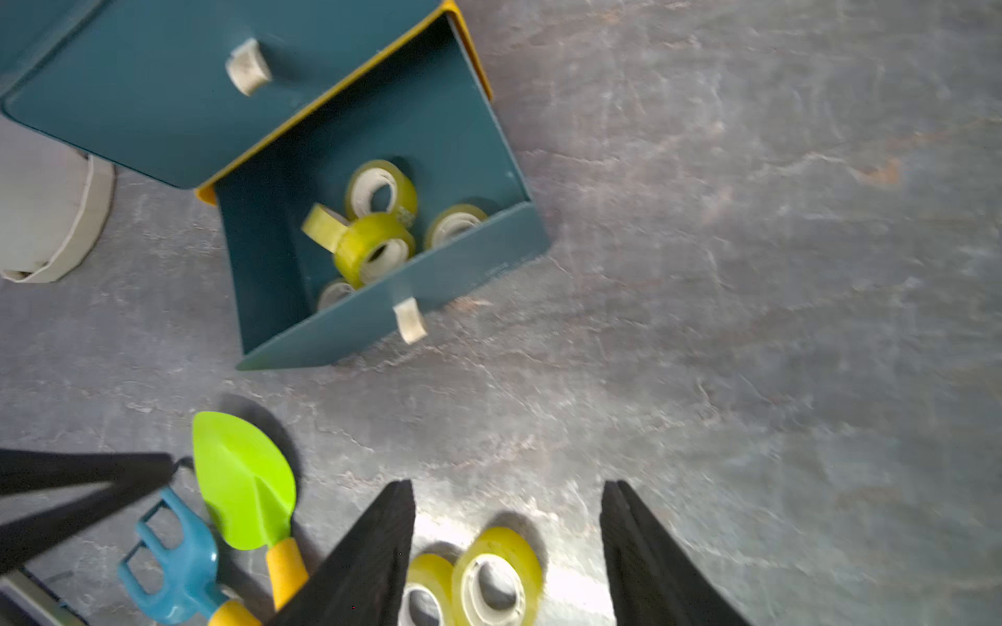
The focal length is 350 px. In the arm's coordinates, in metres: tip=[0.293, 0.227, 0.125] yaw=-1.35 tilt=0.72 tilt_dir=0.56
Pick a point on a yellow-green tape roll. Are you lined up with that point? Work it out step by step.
Yellow-green tape roll: at (499, 551)
Spot straight below the gripper: (560, 441)
Gap right in the image ~ -0.031 m
Gap up in the image ~ -0.050 m
Image right, in the arm's axes = (cos(yaw), sin(yaw)) = (cos(-1.35), sin(-1.35)) = (0.219, -0.976)
Image up, in the arm's axes = (-sin(yaw), cos(yaw)) = (0.976, 0.219)
Move = gap right * image right + gap up * image up = -0.031 * (0.219, -0.976) + (-0.050) * (0.976, 0.219) = (-0.056, 0.019) m
Target = tip + move = (0.293, 0.227) + (-0.056, 0.019) = (0.237, 0.246) m
Length of the move = sqrt((-0.056)**2 + 0.019**2) = 0.059 m
Lined up (within 0.02 m)? 0.059 >= 0.02, so no
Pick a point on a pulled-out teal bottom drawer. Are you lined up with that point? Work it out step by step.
Pulled-out teal bottom drawer: at (412, 116)
Spot straight below the gripper: (560, 441)
Gap right in the image ~ -0.104 m
Gap up in the image ~ 0.215 m
Image right, in the arm's axes = (cos(yaw), sin(yaw)) = (cos(-1.35), sin(-1.35)) = (0.219, -0.976)
Image up, in the arm's axes = (-sin(yaw), cos(yaw)) = (0.976, 0.219)
Move = gap right * image right + gap up * image up = -0.104 * (0.219, -0.976) + 0.215 * (0.976, 0.219) = (0.187, 0.149) m
Target = tip + move = (0.293, 0.227) + (0.187, 0.149) = (0.480, 0.376) m
Length of the move = sqrt(0.187**2 + 0.149**2) = 0.239 m
Lined up (within 0.02 m)? 0.239 >= 0.02, so no
